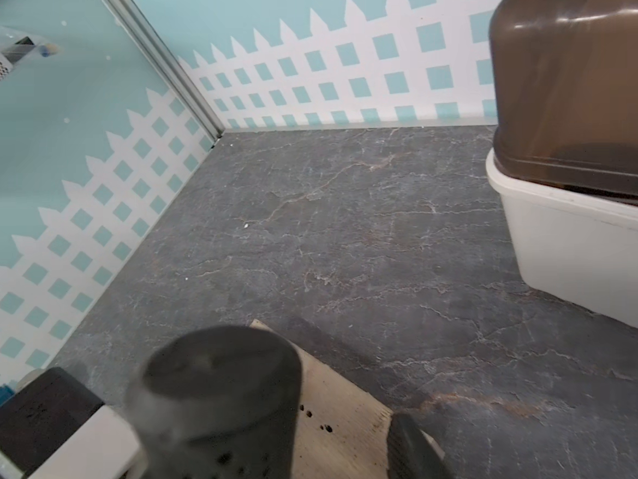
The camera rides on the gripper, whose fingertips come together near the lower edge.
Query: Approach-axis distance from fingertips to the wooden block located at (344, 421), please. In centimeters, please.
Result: Close to 13.6cm.
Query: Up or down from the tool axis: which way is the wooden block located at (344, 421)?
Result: You'd move down.
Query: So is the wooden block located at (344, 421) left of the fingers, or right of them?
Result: Easy: right.
